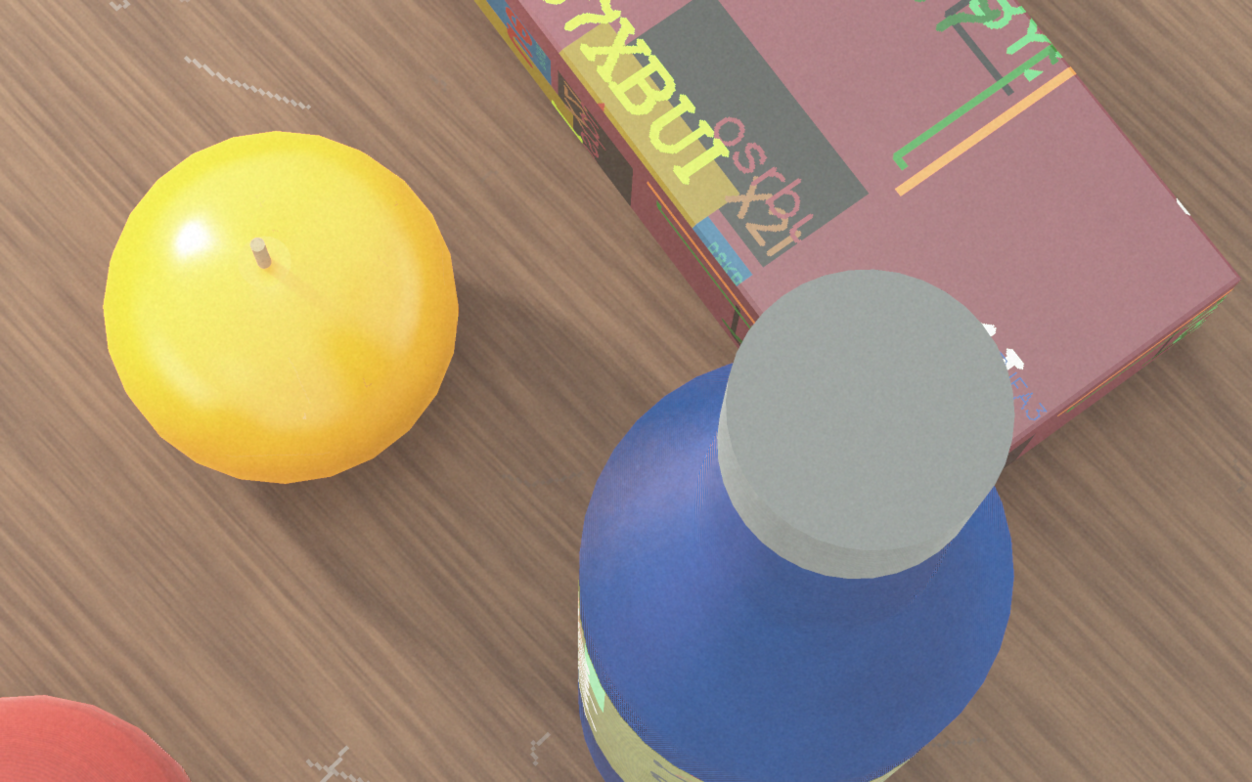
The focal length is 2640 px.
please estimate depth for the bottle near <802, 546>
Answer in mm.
~277 millimetres
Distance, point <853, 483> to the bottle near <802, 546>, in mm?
~10 millimetres
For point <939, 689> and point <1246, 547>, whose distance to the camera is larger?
Point <1246, 547>
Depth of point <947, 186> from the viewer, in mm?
~486 millimetres
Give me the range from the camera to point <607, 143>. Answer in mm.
~502 millimetres
